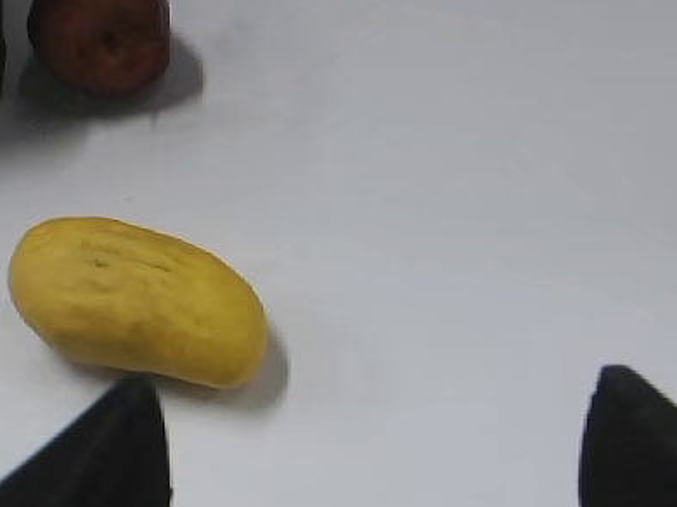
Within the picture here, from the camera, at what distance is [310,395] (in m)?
0.37

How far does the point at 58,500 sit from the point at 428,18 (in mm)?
480

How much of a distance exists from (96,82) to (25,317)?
15.2 cm

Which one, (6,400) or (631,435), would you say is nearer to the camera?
(631,435)

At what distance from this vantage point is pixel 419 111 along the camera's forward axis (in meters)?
0.48

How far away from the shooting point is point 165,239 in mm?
362

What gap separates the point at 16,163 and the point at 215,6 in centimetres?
16.1

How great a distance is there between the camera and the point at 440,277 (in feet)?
1.34

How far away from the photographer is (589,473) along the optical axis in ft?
0.38

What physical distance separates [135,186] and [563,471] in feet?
0.83

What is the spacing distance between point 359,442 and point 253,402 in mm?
49

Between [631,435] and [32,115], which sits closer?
[631,435]

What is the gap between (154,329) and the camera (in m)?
0.34

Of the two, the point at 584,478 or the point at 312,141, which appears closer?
the point at 584,478

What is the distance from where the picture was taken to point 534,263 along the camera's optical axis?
1.354 ft

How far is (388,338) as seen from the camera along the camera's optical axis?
38.7 centimetres

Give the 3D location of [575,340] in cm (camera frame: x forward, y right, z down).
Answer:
(38.6, 10.9, 4.0)

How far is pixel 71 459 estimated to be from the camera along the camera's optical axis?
0.10 meters

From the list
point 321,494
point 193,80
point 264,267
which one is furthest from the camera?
point 193,80

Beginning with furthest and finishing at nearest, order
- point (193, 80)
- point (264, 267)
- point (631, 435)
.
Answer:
point (193, 80) → point (264, 267) → point (631, 435)

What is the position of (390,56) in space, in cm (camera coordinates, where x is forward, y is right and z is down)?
(50.6, 3.1, -11.7)

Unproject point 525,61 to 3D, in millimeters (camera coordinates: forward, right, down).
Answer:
(503, 112, -115)

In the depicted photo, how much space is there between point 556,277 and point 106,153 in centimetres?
24.2
